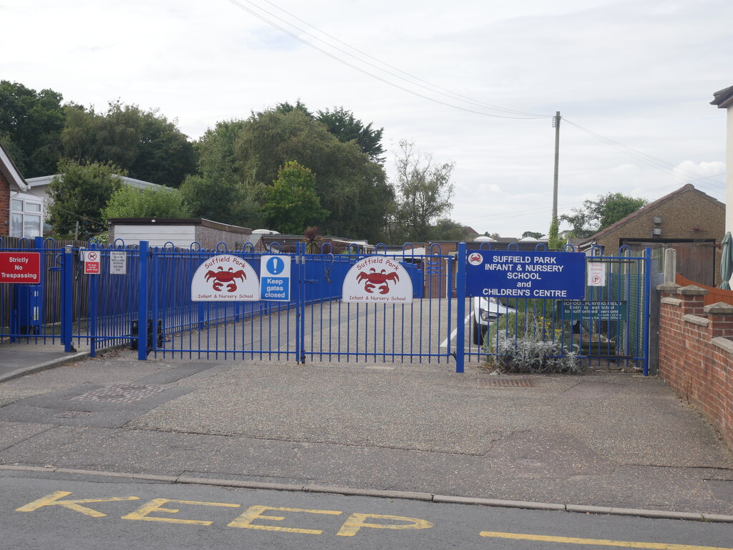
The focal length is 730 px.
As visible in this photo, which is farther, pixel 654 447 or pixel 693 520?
pixel 654 447

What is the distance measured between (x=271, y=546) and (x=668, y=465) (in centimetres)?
393

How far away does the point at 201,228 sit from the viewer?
22562mm

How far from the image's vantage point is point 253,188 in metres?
54.9

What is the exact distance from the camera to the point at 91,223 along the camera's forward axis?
35.4m

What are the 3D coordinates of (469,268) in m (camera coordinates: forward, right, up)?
(11.38, 1.60, 0.11)

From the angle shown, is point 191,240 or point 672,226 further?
point 672,226

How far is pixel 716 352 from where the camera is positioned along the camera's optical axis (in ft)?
25.6

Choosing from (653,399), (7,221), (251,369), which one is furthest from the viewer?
(7,221)

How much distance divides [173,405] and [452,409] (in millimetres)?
3368

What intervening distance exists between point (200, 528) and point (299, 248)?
737 centimetres

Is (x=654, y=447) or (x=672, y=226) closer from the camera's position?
(x=654, y=447)

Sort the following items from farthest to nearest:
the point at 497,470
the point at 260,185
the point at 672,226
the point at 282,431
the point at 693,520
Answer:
1. the point at 260,185
2. the point at 672,226
3. the point at 282,431
4. the point at 497,470
5. the point at 693,520

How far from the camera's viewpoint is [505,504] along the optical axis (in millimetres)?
5648

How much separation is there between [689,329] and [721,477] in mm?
3290

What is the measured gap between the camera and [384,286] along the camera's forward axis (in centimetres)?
1156

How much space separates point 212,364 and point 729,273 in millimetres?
12087

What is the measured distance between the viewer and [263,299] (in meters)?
11.8

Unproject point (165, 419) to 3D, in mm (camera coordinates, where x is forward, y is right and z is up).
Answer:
(8148, -2238, -1608)

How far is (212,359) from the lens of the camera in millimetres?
12477

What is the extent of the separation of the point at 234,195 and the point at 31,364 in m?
33.4

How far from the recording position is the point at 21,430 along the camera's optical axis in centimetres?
763

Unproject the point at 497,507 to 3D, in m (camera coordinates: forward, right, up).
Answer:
(5.62, 1.01, -1.79)
